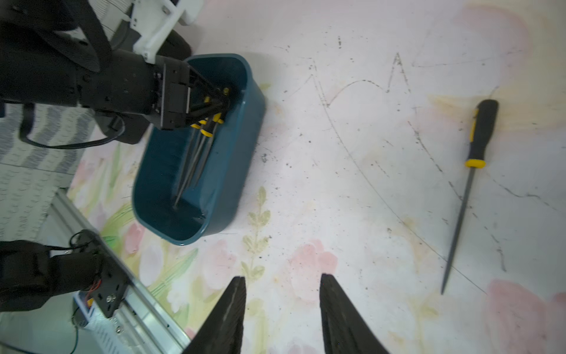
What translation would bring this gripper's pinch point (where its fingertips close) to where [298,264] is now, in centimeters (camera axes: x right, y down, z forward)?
(2.3, 5.4, 15.1)

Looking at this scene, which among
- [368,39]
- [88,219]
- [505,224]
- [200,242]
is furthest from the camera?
[88,219]

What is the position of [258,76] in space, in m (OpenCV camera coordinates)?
(-0.035, -0.151, 0.330)

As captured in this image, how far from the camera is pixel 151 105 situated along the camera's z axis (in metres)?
0.208

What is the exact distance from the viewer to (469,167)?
0.196m

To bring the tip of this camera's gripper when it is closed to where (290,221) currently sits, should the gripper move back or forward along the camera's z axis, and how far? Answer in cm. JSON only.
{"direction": "forward", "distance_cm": 16.5}

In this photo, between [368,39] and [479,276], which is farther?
[368,39]

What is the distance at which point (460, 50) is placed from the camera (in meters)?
0.220

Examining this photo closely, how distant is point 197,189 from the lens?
0.334m

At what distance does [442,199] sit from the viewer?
0.201 meters

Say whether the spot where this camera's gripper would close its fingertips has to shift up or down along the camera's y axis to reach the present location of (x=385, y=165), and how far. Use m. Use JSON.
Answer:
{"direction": "up", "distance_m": 0.060}

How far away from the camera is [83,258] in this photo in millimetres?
368

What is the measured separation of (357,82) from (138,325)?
48.8 cm

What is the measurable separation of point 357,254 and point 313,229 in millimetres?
55

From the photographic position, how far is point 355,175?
0.786 ft

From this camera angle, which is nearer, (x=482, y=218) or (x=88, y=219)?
(x=482, y=218)

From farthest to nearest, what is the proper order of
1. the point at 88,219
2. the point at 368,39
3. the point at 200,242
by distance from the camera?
the point at 88,219 → the point at 200,242 → the point at 368,39

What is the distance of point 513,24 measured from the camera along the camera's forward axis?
205mm

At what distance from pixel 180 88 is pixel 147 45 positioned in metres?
0.052

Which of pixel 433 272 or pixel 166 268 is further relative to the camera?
pixel 166 268

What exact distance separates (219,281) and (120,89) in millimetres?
248

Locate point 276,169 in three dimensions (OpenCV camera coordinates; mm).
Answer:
(-5, -5, 284)

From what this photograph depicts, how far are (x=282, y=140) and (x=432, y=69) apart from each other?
0.193 m

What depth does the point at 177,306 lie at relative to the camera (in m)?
0.307

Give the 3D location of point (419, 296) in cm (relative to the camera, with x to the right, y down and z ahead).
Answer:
(13.7, 11.2, 19.3)

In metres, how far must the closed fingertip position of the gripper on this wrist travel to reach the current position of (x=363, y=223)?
0.161

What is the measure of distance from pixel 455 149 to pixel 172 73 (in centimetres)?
29.6
